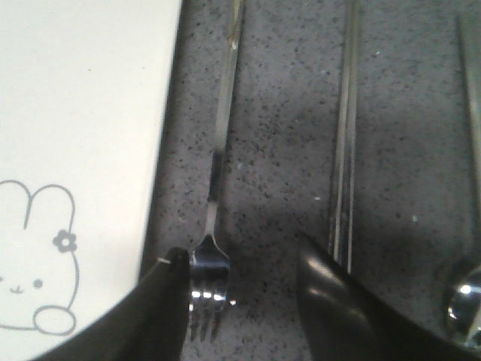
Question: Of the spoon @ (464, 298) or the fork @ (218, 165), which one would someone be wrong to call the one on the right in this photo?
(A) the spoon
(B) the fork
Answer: B

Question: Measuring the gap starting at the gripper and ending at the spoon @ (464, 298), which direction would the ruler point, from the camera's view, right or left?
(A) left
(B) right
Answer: B

